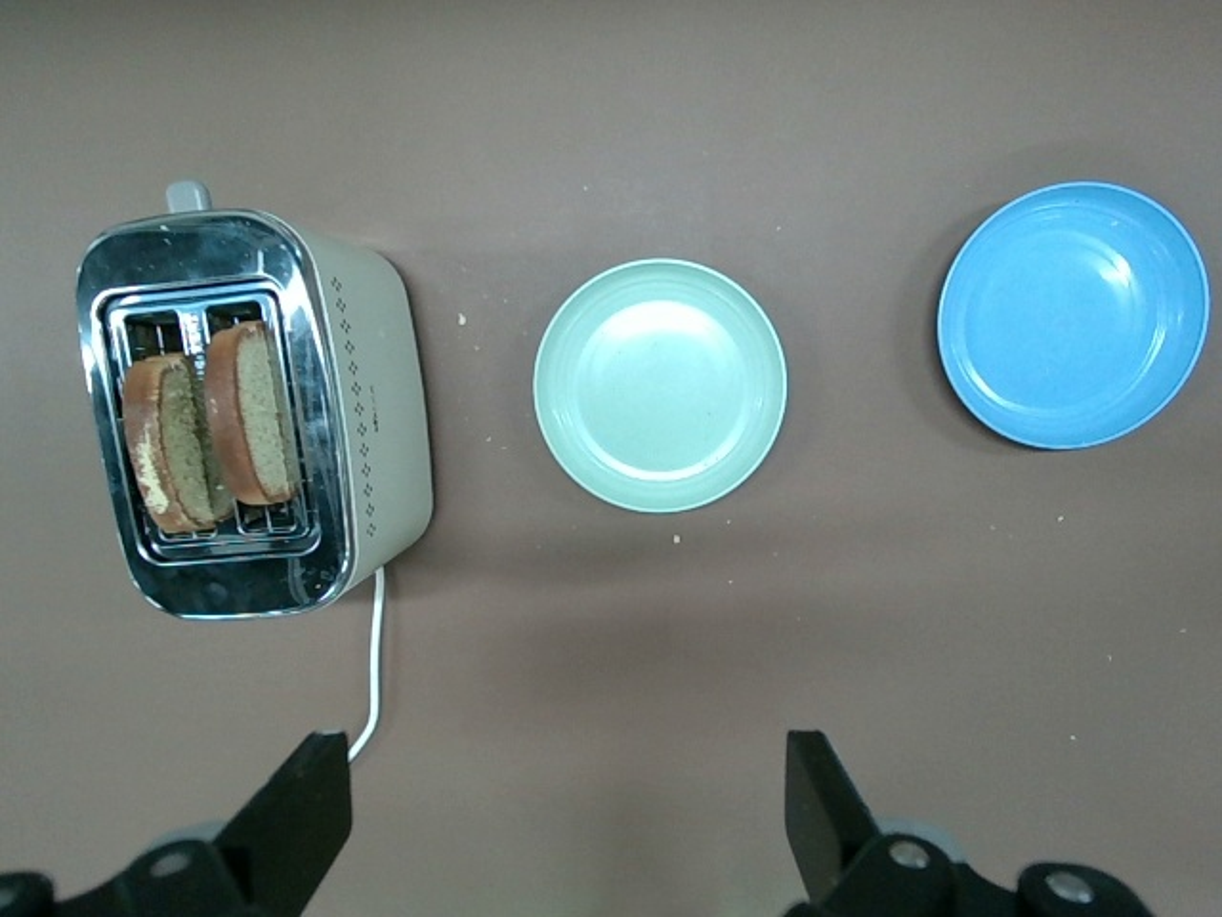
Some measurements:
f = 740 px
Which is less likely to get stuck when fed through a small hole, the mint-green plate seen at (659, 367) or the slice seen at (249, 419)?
The slice.

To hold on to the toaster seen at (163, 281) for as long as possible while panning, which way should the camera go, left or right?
Left.

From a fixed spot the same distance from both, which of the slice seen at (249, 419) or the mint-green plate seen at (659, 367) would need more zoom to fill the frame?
The slice.

